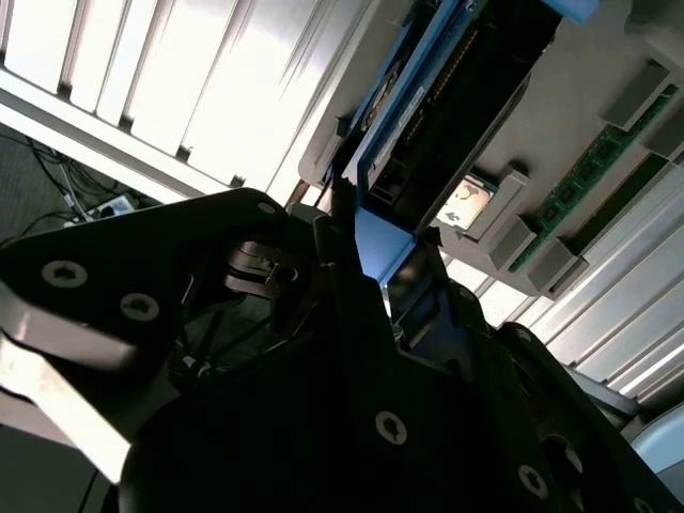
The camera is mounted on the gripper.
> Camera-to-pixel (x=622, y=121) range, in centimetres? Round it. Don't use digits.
Twenty-four centimetres.
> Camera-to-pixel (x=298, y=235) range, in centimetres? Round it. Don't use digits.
Eleven centimetres.
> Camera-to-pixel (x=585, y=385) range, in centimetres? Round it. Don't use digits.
Thirty-seven centimetres.
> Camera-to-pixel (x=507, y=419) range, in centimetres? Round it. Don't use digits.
Eight centimetres.
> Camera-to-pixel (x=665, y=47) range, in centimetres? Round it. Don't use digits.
Twelve centimetres.
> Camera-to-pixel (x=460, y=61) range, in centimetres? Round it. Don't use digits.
Twelve centimetres.
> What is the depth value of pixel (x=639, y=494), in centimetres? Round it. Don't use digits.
Eight centimetres.
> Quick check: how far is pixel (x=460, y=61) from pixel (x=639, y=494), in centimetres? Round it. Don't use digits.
Eleven centimetres.
